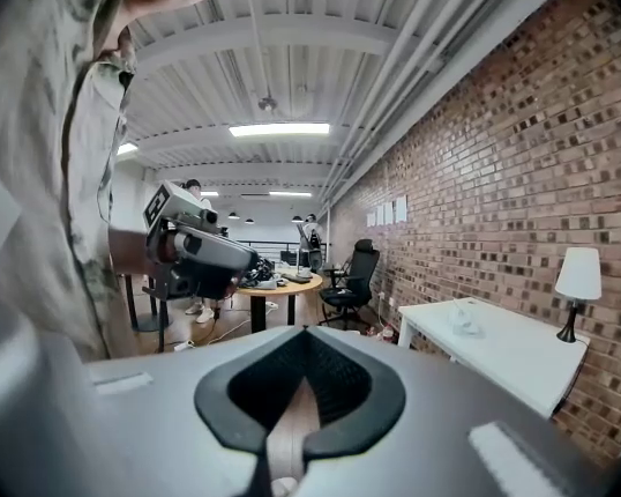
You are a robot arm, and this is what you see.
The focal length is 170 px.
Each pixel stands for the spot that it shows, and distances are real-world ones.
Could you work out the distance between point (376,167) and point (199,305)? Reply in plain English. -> The distance is about 3.36m.
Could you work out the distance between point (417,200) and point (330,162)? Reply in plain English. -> The distance is about 2.88m.
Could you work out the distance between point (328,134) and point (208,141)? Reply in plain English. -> The distance is about 1.99m.
